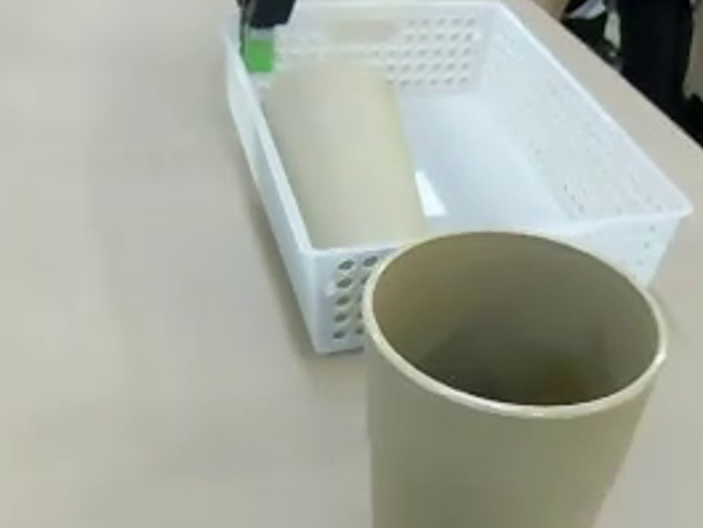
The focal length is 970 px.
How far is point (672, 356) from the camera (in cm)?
51.9
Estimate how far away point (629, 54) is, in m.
2.18
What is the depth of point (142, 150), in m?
0.65
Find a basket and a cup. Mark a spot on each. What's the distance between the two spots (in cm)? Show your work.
Basket: pixel (517, 153), depth ≈ 68.2 cm
Cup: pixel (517, 348), depth ≈ 31.9 cm
Difference in the image plane ≈ 16.0 cm
Depth difference = 68.2 − 31.9 = 36.3 cm
Total distance = √(difference in the image plane² + depth difference²) = √(16.0² + 36.3²) = 39.7 cm
